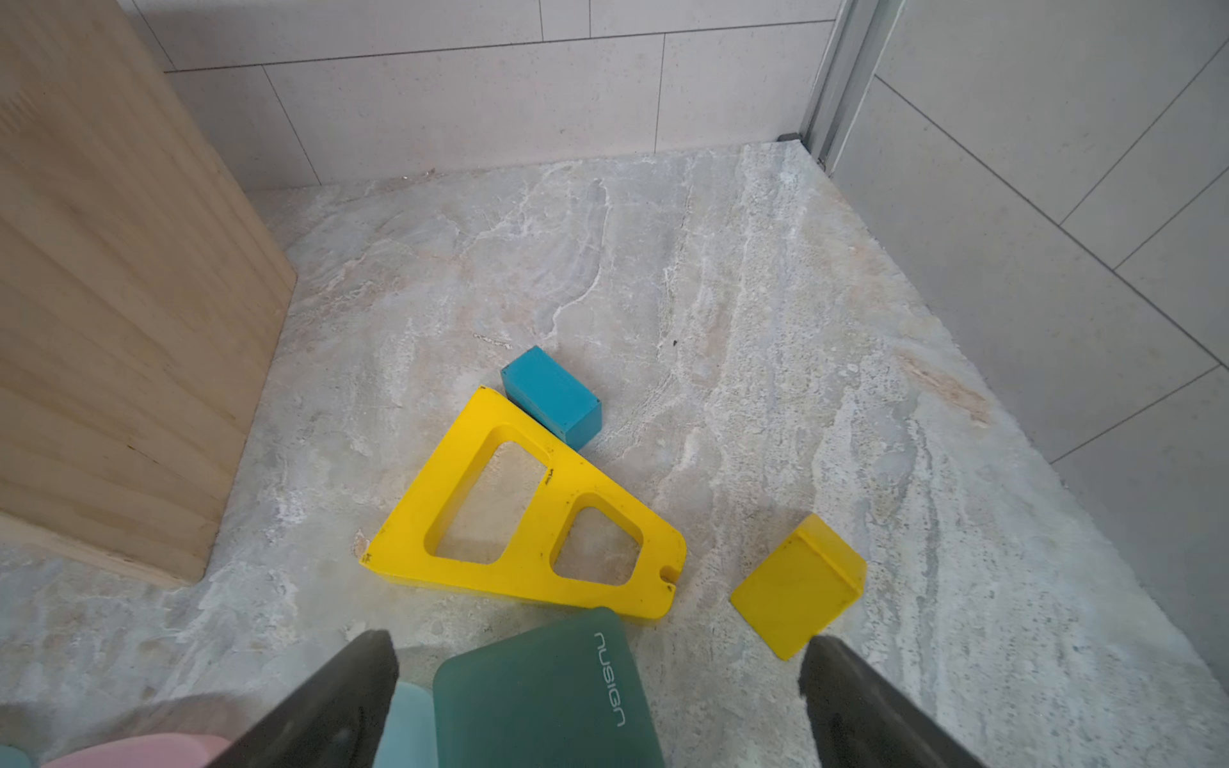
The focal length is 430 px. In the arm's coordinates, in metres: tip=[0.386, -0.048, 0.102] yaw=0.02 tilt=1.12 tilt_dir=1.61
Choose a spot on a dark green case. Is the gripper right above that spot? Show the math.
Dark green case: pixel (545, 690)
Where the gripper would land: (604, 690)
Offset right in the image ≈ -0.020 m
Offset up in the image ≈ -0.001 m
Image right, in the arm's axes = (cos(yaw), sin(yaw)) = (cos(0.02), sin(0.02)) = (1.000, 0.020)
Image up, in the arm's axes = (-sin(yaw), cos(yaw)) = (-0.020, 1.000)
Move = offset right * image right + offset up * image up = -0.020 * (1.000, 0.020) + (-0.001) * (-0.020, 1.000) = (-0.020, -0.001) m
Goal = tip + move = (0.386, -0.048) + (-0.020, -0.001) = (0.366, -0.049) m
Length of the move = sqrt((-0.020)^2 + (-0.001)^2) = 0.02002 m
Lined up (within 0.02 m)? 0.02002 >= 0.02, so no
